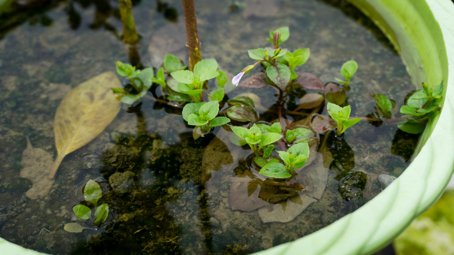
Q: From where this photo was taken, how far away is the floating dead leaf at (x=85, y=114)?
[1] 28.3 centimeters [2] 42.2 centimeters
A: [1] 28.3 centimeters
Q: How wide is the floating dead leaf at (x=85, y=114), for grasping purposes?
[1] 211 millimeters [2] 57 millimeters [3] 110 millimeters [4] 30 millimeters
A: [4] 30 millimeters
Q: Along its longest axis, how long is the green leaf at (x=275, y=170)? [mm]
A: 15 millimeters.
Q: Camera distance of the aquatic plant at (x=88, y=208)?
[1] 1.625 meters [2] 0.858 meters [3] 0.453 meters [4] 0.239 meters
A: [4] 0.239 meters
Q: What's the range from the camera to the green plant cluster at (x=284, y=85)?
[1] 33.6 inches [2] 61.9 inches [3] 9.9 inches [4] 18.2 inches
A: [3] 9.9 inches
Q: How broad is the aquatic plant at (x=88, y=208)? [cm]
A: 1.7 centimeters.
